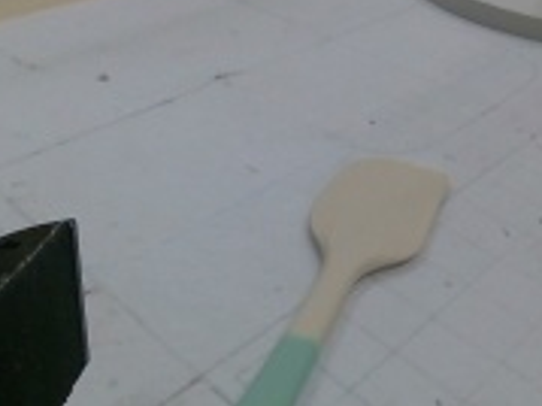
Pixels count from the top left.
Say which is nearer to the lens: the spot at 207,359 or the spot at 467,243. The spot at 207,359
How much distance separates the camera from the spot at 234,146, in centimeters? Approximately 27.8 centimetres
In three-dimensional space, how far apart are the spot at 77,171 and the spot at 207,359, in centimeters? Approximately 10.9 centimetres
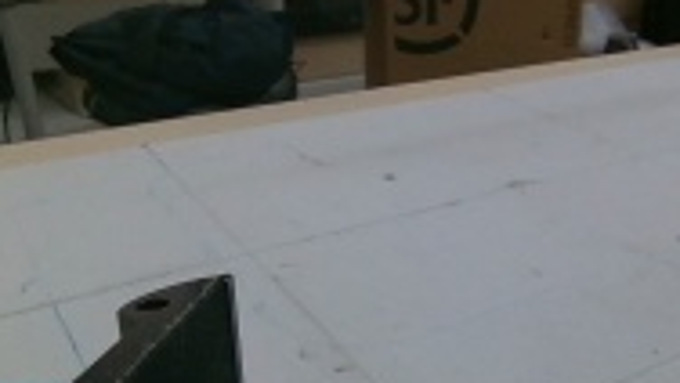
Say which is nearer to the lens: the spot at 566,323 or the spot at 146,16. The spot at 566,323
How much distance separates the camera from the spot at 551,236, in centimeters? Approximately 30.1 centimetres
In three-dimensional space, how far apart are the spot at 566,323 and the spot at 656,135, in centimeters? Approximately 20.9 centimetres
